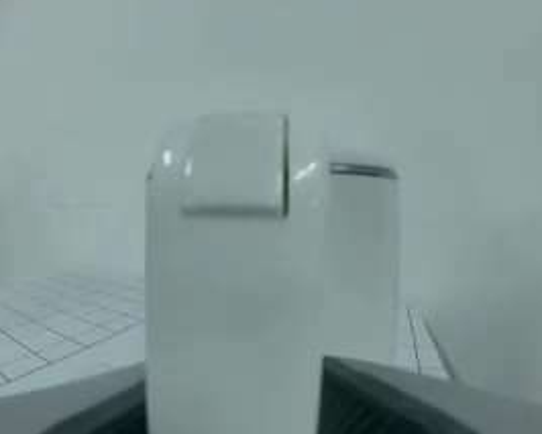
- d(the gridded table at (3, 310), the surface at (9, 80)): 1.073 m
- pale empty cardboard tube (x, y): Not in view
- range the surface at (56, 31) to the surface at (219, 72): 0.760 m
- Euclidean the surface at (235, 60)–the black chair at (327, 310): Black chair not visible
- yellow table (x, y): Not in the image
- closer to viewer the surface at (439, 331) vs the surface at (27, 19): The surface at (439, 331)
